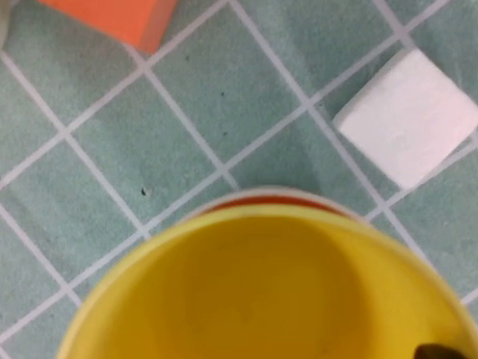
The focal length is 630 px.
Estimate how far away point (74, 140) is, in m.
0.264
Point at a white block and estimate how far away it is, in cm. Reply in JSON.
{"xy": [409, 116], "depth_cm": 22.2}
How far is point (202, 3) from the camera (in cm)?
24.9
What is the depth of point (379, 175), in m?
0.257
